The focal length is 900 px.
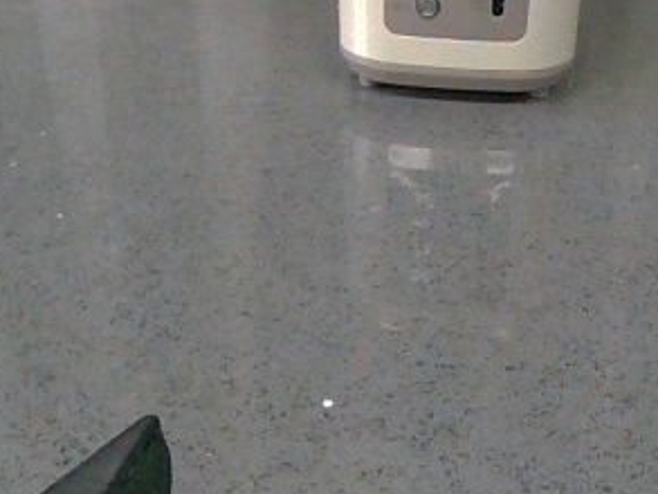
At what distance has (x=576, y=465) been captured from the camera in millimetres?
292

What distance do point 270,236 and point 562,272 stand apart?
13.7cm

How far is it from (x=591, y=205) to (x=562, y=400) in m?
0.156

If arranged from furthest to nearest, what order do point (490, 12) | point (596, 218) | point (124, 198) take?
point (490, 12), point (124, 198), point (596, 218)

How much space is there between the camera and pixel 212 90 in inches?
23.48

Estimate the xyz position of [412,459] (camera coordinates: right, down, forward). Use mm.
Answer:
(28, 72, 300)

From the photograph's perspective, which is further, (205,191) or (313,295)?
(205,191)

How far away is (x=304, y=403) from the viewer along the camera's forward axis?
327 millimetres

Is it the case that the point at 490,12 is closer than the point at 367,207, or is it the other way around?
the point at 367,207

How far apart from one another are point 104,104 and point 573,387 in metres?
0.370

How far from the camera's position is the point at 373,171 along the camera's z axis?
1.600ft

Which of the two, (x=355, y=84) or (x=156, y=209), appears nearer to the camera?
(x=156, y=209)

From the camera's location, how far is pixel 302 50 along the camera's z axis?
0.660 m

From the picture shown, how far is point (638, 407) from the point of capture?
31.6cm

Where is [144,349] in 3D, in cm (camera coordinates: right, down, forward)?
(-7.0, 4.0, 36.0)

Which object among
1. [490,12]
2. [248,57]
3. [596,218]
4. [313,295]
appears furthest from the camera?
[248,57]

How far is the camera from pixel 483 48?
529 millimetres

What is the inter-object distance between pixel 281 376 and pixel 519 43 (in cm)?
28.2

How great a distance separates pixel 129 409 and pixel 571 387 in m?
0.161

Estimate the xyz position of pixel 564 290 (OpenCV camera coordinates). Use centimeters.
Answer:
(10.3, 1.9, 38.3)

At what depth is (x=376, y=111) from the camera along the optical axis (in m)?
0.562

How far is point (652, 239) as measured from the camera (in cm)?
41.6

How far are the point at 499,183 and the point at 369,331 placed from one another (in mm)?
149
